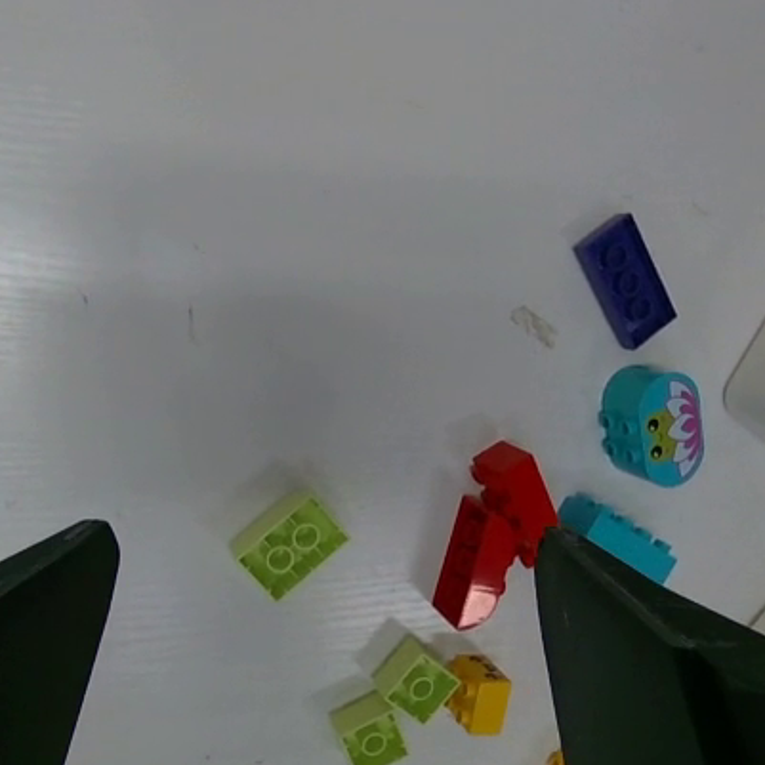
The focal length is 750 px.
1. Question for the scene: gripper goes 30 cm ahead in its facing direction — is the lime green brick at (x=294, y=537) still beyond it?
no
2. Lateral offset direction of the lime green brick at (x=294, y=537) relative to the TCP: left or right?
left
3. How much more must the gripper move forward for its fingers to be level with the orange-yellow brick at (x=481, y=699)?
7.1 cm
4. In which lateral direction, left or right, does the dark blue brick at (x=630, y=289) sit relative to the gripper?
right
